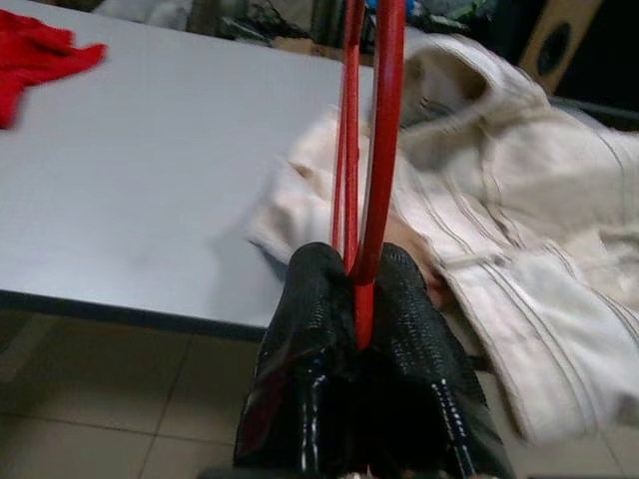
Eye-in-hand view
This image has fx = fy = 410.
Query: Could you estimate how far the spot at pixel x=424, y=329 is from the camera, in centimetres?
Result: around 6.2 cm
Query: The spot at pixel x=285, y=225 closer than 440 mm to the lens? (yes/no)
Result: yes
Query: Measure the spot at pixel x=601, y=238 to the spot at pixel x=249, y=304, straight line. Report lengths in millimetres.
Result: around 283 mm
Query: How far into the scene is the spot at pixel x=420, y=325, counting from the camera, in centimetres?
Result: around 6.2 cm
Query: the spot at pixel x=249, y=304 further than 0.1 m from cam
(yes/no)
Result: yes
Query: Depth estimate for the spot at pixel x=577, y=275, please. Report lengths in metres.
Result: around 0.260 m
